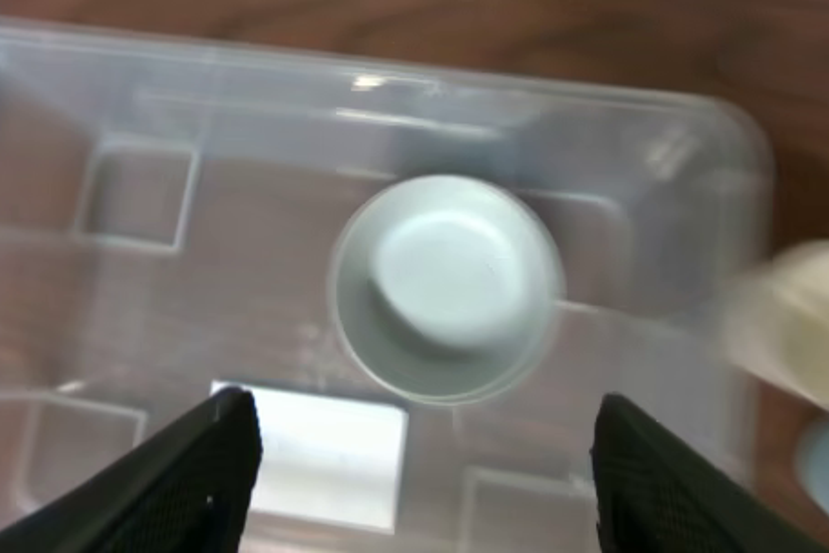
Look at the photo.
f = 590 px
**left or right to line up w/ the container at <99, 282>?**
Left

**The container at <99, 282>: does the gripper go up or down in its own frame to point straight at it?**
Down

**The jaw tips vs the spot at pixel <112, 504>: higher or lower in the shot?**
Higher

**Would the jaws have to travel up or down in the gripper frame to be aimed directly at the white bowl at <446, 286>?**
Down

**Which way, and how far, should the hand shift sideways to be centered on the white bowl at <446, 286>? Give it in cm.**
1.5 centimetres right

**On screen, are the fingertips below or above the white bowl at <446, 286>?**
Below

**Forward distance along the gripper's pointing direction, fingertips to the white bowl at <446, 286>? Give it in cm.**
Approx. 23.9 centimetres

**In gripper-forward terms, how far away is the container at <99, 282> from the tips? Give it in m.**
Approx. 0.258 metres

